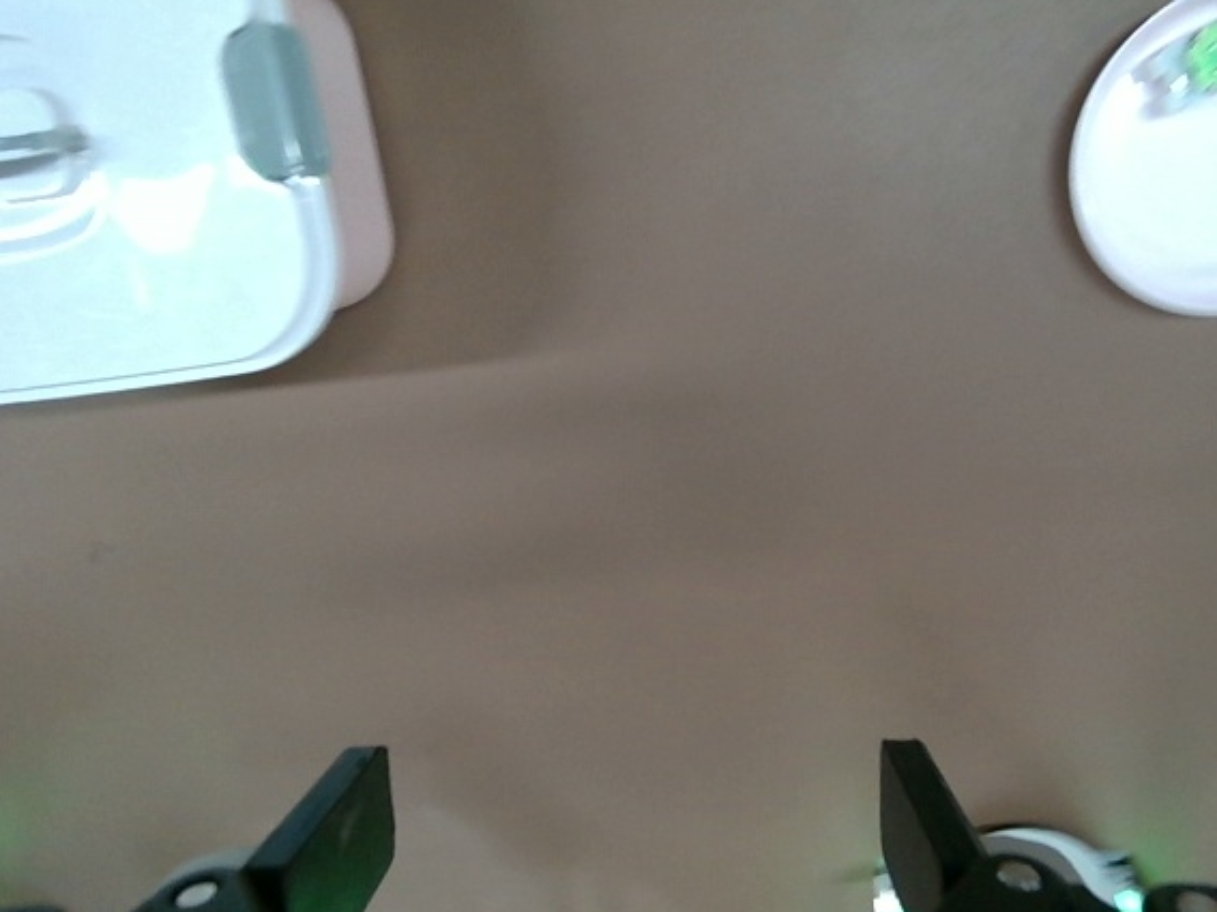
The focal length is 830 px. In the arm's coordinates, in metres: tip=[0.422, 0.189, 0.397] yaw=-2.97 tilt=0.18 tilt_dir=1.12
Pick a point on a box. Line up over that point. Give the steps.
Box: at (132, 172)
Spot straight below the gripper: (733, 387)
Gap right in the picture ≈ -0.274 m
Gap up in the picture ≈ 0.132 m
Picture right, in the arm's axes = (cos(yaw), sin(yaw)) = (cos(-2.97), sin(-2.97)) = (-0.985, -0.171)
Picture up, in the arm's axes = (-sin(yaw), cos(yaw)) = (0.171, -0.985)
Move = gap right × picture right + gap up × picture up = -0.274 × (-0.985, -0.171) + 0.132 × (0.171, -0.985) = (0.292, -0.083) m
New position = tip + move = (0.422, 0.189) + (0.292, -0.083) = (0.714, 0.106) m
Length of the move = √(0.292² + (-0.083)²) = 0.304 m
Lined up before moving (within 0.02 m)? 0.304 ≥ 0.02, so no
